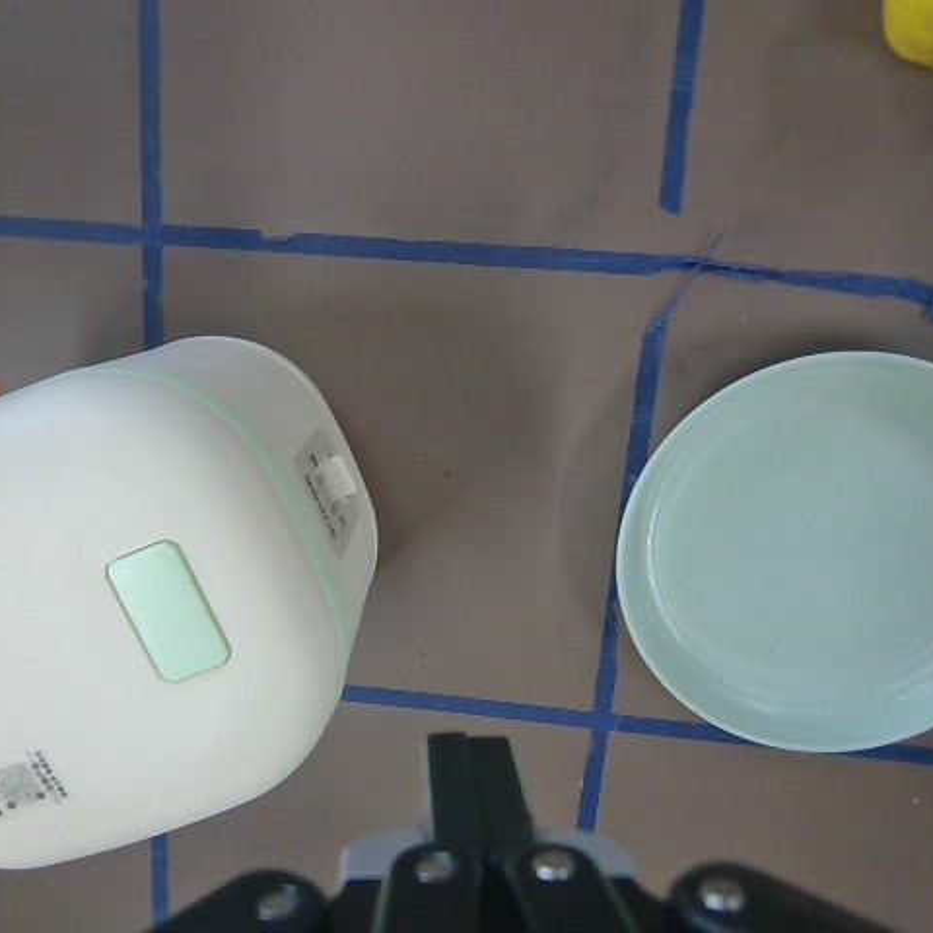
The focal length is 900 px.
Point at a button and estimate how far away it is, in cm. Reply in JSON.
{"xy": [152, 582], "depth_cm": 28.1}
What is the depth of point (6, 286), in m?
0.453
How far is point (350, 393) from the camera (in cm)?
44.8
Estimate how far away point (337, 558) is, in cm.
33.5
